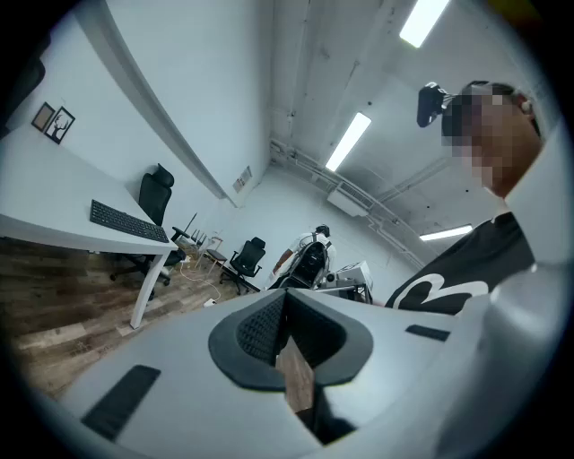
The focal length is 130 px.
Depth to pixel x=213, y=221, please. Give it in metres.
Depth: 2.66 m.

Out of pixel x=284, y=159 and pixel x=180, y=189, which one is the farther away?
Pixel x=284, y=159 is more distant.

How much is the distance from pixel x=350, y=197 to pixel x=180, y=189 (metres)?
The distance is about 3.06 m.

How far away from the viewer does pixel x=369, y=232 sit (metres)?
Looks like 3.29 m.

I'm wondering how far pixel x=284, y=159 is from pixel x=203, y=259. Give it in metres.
2.89 m or so.

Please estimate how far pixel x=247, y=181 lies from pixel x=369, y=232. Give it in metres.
They're about 3.31 m apart.

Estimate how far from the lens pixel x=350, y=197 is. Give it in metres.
Depth: 2.75 m.

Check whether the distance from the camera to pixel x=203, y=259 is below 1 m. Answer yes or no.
no

